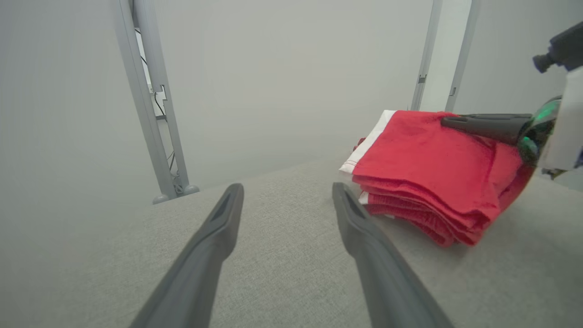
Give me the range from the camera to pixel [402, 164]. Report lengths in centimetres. Approximately 24.1cm.
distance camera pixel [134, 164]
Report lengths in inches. Maybe 20.0in.
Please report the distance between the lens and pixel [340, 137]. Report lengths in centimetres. About 83.6cm.
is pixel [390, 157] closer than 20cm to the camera No.
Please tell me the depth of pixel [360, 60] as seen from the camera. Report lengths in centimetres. 74.9cm or so.
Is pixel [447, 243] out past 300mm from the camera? No.
